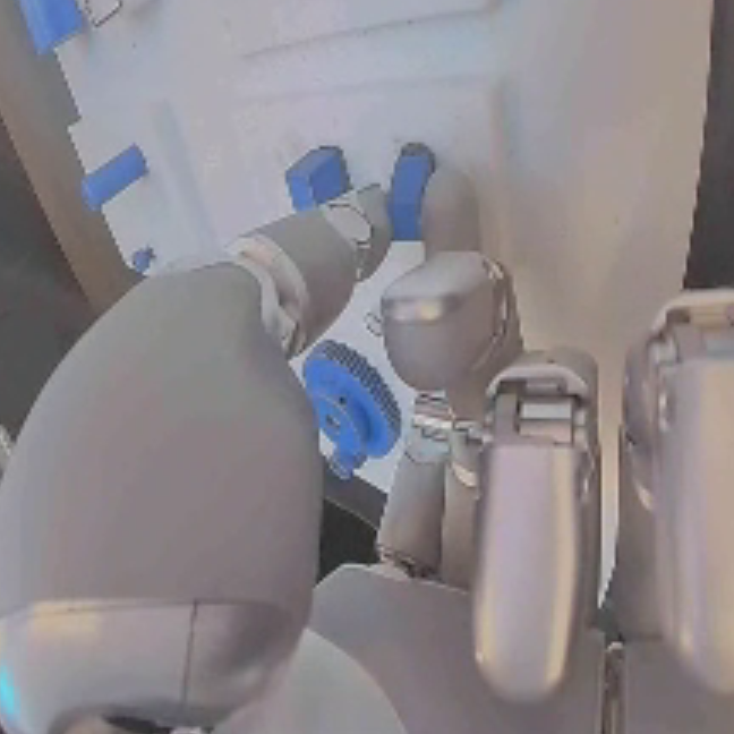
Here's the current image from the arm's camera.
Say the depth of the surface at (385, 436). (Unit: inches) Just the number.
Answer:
8.8
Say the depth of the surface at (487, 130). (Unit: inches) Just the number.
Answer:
4.5
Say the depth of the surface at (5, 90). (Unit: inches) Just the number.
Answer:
17.7
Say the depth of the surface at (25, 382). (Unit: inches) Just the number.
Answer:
39.4
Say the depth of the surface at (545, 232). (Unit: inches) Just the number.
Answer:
4.9
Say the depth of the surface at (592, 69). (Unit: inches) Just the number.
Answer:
3.6
